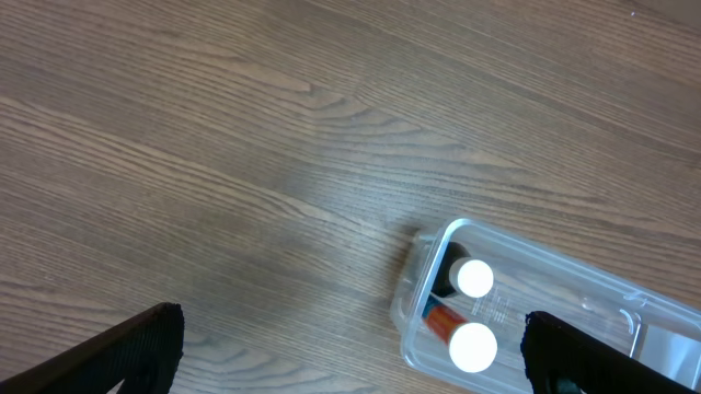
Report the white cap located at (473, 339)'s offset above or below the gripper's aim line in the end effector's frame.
5.0 in down
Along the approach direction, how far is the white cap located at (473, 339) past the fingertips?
4.3 in
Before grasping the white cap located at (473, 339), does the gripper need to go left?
no
